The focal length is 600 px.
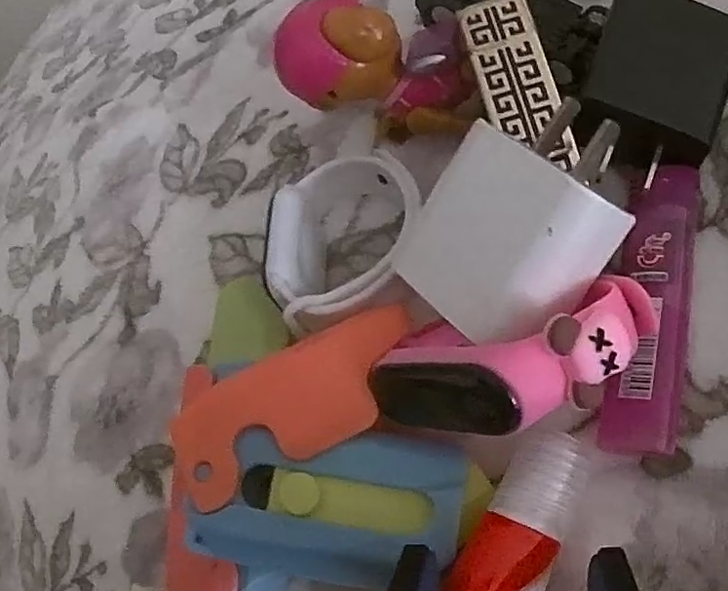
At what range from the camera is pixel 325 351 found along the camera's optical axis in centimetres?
14.7

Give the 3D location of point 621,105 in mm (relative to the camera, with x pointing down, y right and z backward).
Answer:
(-51, 62, -138)

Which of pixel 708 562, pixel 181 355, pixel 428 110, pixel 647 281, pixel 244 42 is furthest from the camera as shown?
pixel 244 42

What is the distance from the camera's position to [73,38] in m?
0.506

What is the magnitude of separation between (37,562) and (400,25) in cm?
27.9

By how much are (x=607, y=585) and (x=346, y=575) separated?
6.3 cm

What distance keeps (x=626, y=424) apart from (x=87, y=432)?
0.209 meters

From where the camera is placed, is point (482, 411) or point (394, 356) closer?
point (482, 411)

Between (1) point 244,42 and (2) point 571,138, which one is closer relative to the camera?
(2) point 571,138

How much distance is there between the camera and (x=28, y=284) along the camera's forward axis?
0.314m

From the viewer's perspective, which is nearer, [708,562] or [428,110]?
[708,562]

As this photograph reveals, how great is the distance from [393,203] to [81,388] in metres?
0.158

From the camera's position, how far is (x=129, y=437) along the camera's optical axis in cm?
21.5

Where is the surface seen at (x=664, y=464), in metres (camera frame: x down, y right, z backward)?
(0.039, 0.070, -0.123)

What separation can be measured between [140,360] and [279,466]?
0.115 m

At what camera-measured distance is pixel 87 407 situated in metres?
0.237

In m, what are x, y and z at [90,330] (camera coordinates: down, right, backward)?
(0.011, -0.128, -0.257)

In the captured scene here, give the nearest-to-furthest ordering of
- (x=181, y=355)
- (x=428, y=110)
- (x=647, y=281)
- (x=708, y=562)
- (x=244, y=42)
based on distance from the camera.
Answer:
(x=708, y=562) → (x=647, y=281) → (x=428, y=110) → (x=181, y=355) → (x=244, y=42)

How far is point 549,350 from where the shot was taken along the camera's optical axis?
108mm

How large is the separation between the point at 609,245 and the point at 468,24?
0.079 m

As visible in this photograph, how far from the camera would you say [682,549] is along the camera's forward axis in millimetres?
112

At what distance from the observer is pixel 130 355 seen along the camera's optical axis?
23.4cm

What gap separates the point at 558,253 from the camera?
11.5 cm
